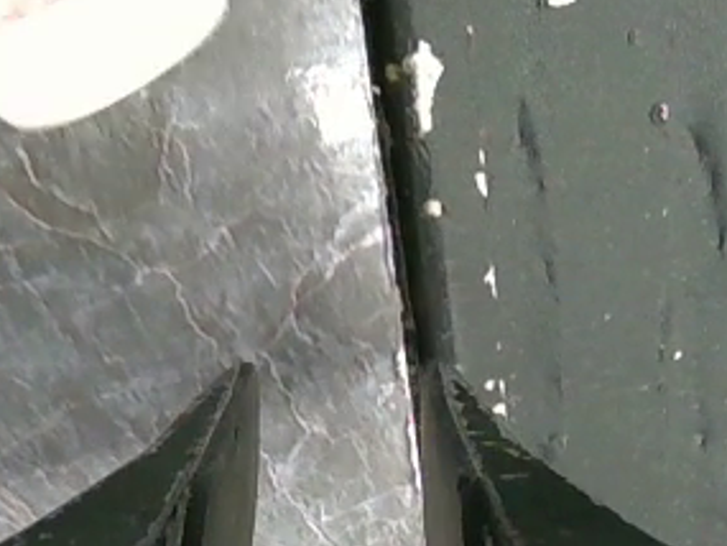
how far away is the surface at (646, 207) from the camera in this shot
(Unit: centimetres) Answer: 15.9 centimetres
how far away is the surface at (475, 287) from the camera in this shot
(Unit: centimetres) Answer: 15.9 centimetres
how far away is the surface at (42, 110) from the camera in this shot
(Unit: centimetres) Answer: 12.9 centimetres
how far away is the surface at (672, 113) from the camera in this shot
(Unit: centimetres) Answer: 15.3 centimetres
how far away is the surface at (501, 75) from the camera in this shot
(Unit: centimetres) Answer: 14.3 centimetres
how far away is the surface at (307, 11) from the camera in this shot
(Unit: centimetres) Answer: 13.3 centimetres
